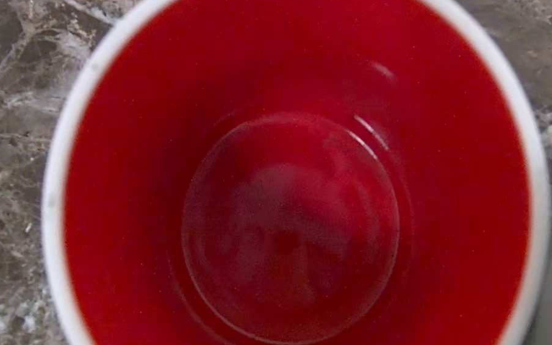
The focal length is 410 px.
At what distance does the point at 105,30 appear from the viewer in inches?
7.66

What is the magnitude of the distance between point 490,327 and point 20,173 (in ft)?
0.587

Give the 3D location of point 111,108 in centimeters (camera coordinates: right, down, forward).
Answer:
(-2.8, -1.0, 7.5)

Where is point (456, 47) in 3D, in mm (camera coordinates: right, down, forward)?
(32, -21, 73)

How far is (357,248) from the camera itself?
0.116 metres

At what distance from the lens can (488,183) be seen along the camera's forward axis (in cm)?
7.6

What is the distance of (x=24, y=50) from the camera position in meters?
0.193

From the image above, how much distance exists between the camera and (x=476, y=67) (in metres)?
0.071

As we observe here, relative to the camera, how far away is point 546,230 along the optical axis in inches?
2.43

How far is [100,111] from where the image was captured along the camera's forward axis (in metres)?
0.072

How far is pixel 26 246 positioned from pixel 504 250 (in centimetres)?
16.7

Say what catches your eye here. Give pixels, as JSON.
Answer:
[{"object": "upright red-lined mug", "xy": [294, 219]}]

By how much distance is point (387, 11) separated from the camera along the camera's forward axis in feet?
0.257
